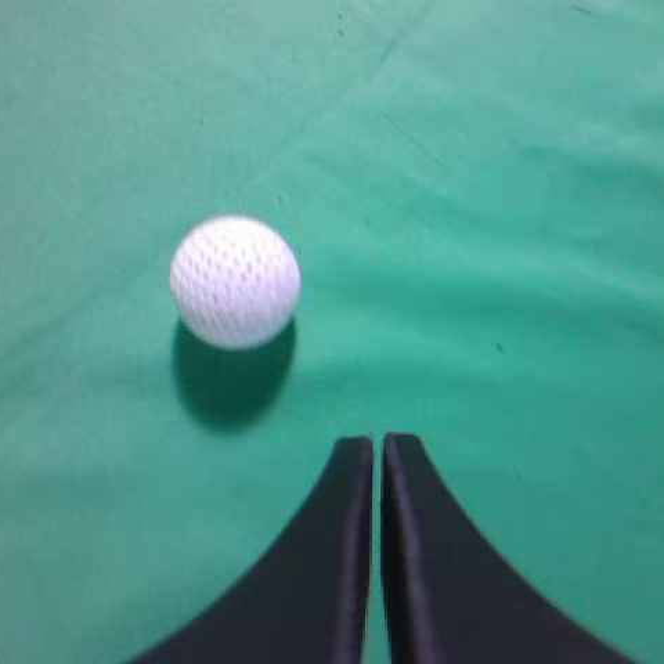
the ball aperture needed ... 1.5 in
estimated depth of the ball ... 7.7 in
